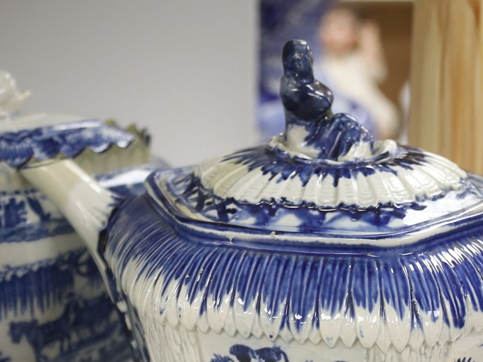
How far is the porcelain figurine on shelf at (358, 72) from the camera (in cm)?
244.3
